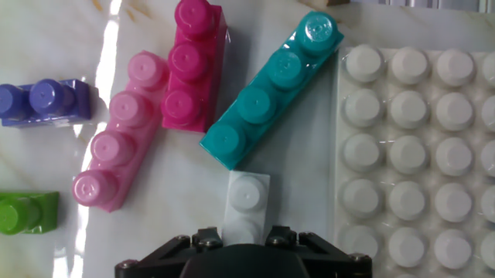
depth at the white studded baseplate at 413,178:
0.248 m.
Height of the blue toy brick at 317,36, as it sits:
0.059 m.
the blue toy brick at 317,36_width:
0.031 m.
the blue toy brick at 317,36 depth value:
0.234 m.
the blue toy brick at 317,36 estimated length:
0.122 m.
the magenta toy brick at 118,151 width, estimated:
0.035 m.
